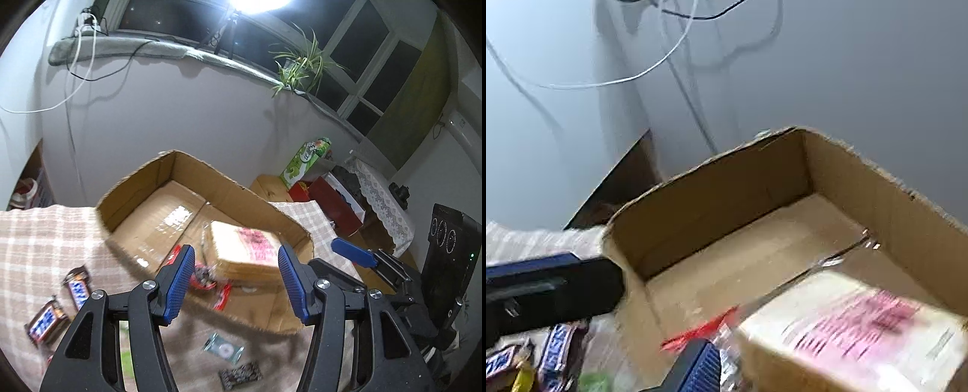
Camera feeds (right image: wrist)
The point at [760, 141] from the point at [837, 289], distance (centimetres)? 13.7 centimetres
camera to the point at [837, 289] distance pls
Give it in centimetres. 23.1 centimetres
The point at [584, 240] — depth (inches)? 16.1 inches
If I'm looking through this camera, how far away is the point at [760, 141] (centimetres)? 33.1 centimetres
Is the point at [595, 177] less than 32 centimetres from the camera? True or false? false
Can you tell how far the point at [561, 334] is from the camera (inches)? 12.0 inches
